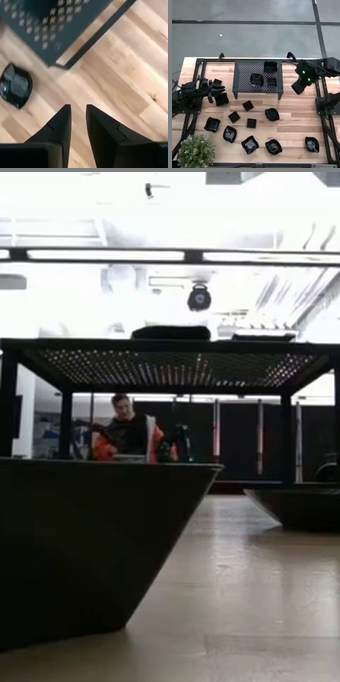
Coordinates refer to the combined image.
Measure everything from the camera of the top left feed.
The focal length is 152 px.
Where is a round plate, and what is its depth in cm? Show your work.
Pixel: (15, 86)
Endpoints: (6, 101), (24, 70)
Size in pixels = sqrt((24 - 6)^2 + (101 - 70)^2) = 36 px
True size: about 8.4 cm
Depth = focal length * true size / size in pixels = 152 * 8.4 / 36 = 35.5 cm
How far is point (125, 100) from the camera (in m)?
0.337
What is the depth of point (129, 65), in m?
0.332
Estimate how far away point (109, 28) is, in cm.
33.7
